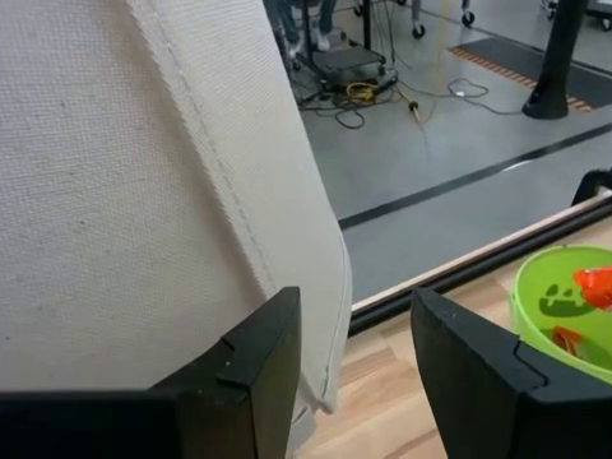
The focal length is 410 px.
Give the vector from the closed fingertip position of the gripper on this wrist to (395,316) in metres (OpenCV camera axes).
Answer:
(0.097, 0.087, 0.394)

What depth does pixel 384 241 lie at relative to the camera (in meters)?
1.833

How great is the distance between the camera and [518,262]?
0.544 metres

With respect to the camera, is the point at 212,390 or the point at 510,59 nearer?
the point at 212,390

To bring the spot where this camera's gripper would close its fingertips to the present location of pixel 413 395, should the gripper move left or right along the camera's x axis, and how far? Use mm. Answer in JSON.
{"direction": "right", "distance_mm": 99}

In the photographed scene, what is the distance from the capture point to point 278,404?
0.076 metres

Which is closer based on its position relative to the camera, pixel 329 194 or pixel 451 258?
pixel 451 258

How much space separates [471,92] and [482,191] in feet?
3.868

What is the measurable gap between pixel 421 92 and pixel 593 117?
109.6 cm

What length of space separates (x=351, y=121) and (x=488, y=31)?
2041 mm

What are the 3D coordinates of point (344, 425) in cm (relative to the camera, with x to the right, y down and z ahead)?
(4.0, 19.8, 41.3)

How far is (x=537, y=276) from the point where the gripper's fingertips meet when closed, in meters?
0.376

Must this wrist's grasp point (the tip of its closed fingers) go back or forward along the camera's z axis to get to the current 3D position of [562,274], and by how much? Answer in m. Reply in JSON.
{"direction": "forward", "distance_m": 0.310}

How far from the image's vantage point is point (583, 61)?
117.93 inches

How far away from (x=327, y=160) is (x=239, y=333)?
239.2 centimetres

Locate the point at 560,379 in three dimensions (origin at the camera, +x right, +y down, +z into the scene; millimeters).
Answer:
(38, 22, 60)

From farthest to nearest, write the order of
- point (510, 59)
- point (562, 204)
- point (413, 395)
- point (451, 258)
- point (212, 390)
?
1. point (510, 59)
2. point (562, 204)
3. point (451, 258)
4. point (413, 395)
5. point (212, 390)

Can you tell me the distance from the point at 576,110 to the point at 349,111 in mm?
1424

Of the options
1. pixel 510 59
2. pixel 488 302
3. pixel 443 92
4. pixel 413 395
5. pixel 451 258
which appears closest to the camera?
pixel 413 395

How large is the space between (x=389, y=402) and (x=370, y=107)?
2.669m

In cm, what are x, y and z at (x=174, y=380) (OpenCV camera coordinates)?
(-2.0, 2.3, 6.2)

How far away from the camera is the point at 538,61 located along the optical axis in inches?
121.29

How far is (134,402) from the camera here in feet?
0.116

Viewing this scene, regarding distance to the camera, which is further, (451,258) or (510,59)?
(510,59)

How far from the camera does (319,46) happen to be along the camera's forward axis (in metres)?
3.378

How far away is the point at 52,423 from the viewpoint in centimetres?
3.6

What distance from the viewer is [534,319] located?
44.4 cm
